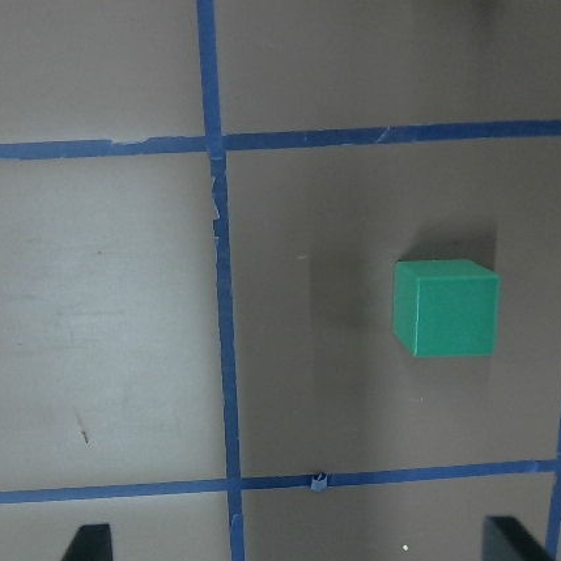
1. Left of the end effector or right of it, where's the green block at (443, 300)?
right
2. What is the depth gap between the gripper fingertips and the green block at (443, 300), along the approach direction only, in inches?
8.2
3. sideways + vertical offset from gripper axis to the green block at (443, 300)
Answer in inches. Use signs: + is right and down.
[4.2, -1.8]
